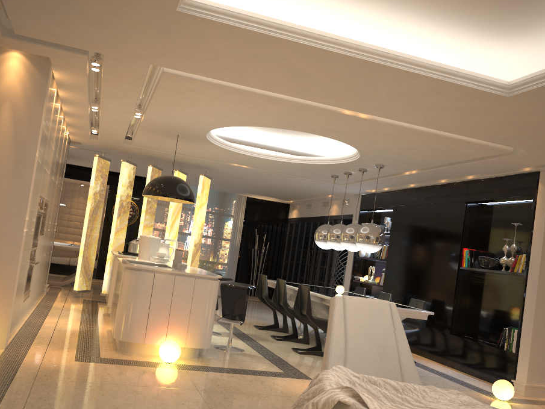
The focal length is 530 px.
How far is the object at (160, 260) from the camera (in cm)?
683.8
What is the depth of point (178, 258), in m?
5.803
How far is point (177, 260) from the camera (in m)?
5.905
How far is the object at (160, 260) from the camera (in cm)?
683.8
